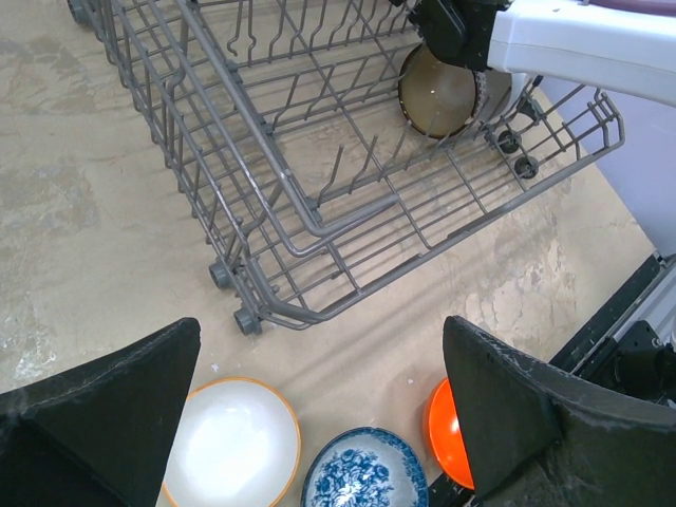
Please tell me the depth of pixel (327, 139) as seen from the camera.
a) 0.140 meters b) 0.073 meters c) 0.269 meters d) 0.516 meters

d

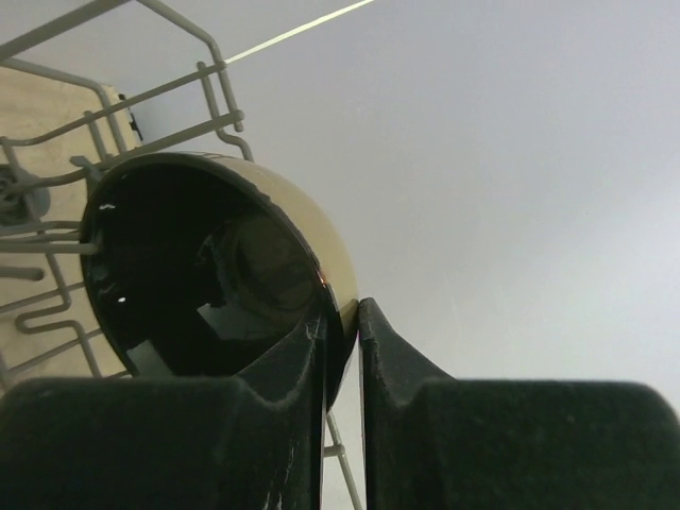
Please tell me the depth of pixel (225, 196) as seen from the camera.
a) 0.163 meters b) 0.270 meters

a

